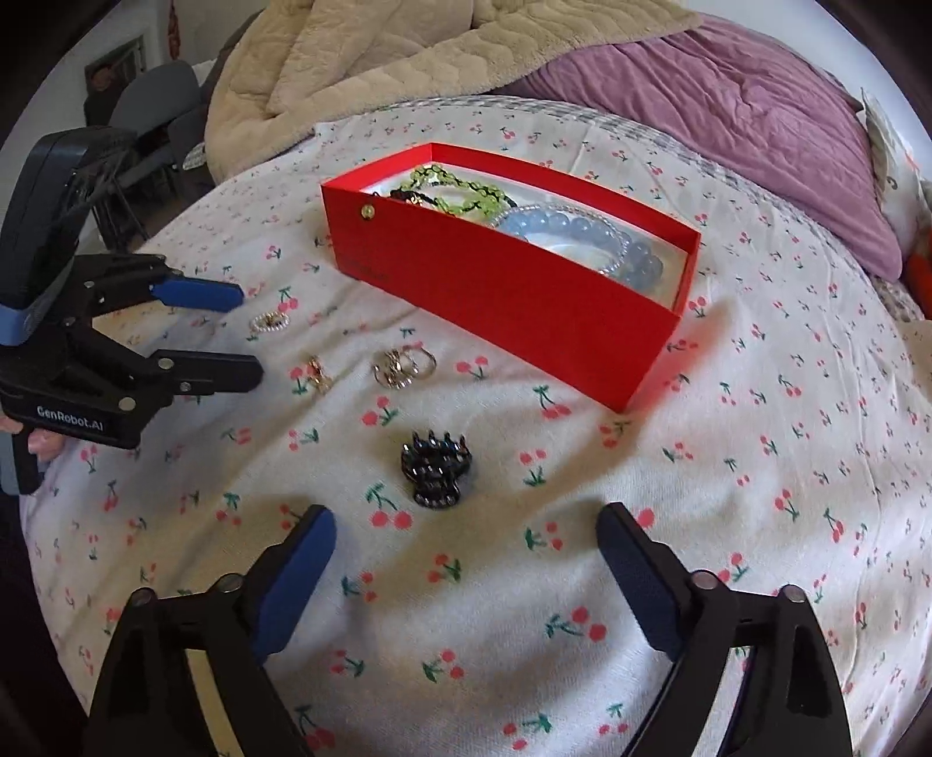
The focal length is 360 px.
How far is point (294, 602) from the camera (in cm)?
7.4
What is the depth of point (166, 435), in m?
0.130
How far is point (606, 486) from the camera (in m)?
0.116
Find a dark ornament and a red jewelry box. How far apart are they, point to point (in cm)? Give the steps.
Dark ornament: pixel (431, 463), depth ≈ 12.0 cm
Red jewelry box: pixel (568, 319), depth ≈ 12.7 cm
Offset across the image ≈ 7.2 cm
Depth offset = 12.7 − 12.0 = 0.7 cm
Total distance = √(offset across the image² + depth offset²) = √(7.2² + 0.7²) = 7.2 cm
